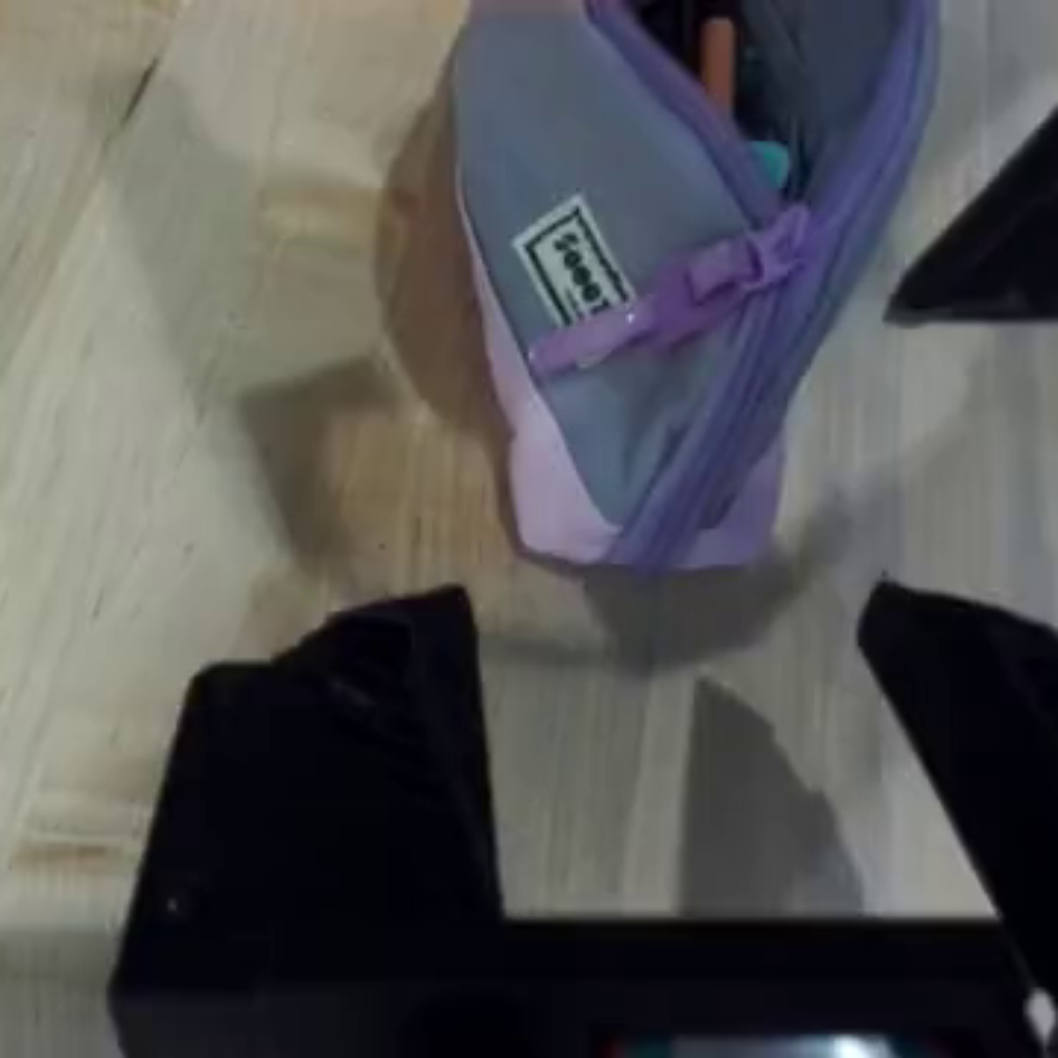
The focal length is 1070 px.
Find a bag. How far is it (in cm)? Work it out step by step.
Position in the image: (665, 268)
Edge pixels: (695, 80), (695, 565)
Apparent size = 565 - 80 = 485 px
Physical size: about 11.4 cm
Distance = focal length * physical size / apparent size = 1070 * 11.4 / 485 = 25.2 cm
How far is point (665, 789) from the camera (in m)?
0.266
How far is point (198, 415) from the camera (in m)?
0.285
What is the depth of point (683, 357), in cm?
23.8
